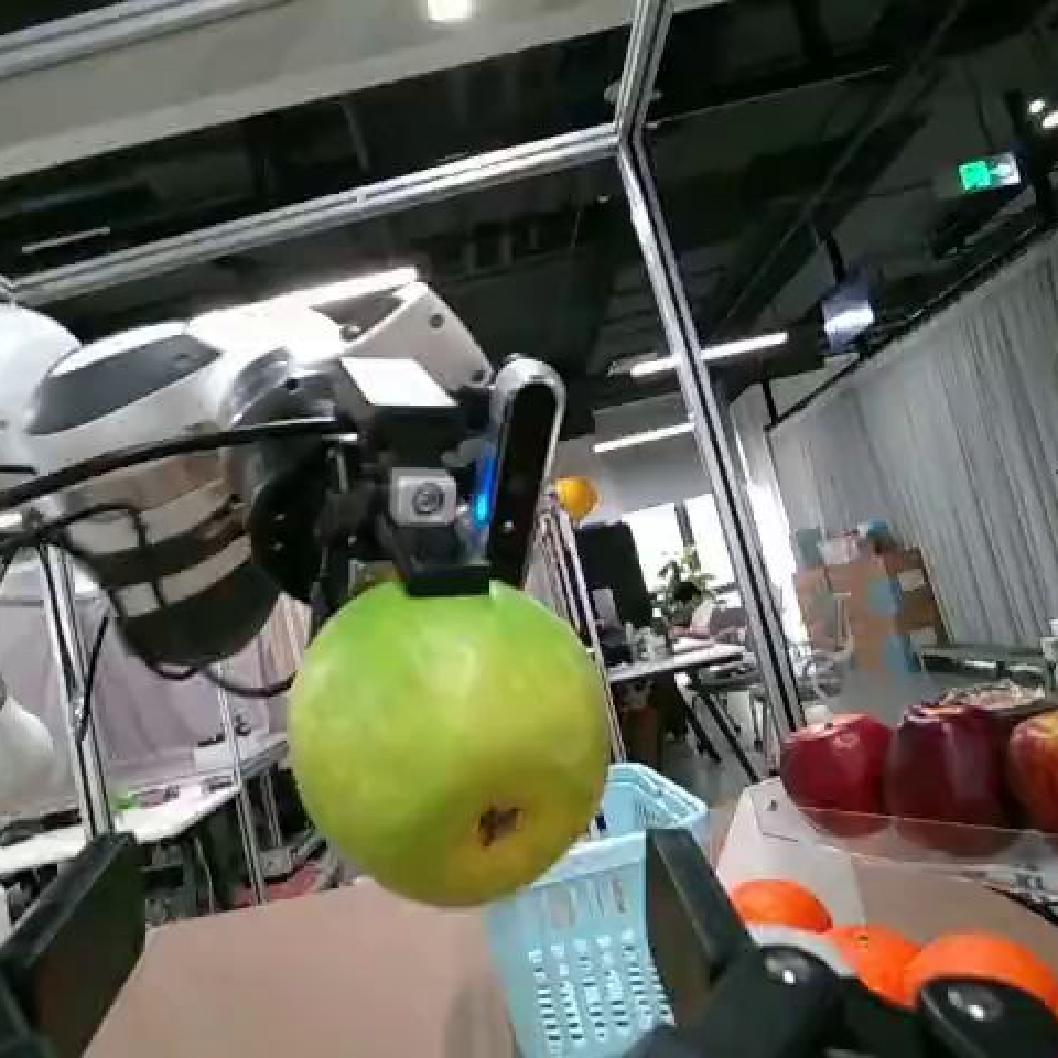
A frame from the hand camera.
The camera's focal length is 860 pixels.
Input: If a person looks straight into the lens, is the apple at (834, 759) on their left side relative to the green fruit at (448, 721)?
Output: Yes
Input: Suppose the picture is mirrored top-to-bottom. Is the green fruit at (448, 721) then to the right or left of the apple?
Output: Left
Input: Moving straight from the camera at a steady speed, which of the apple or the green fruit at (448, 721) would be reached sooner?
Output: The green fruit
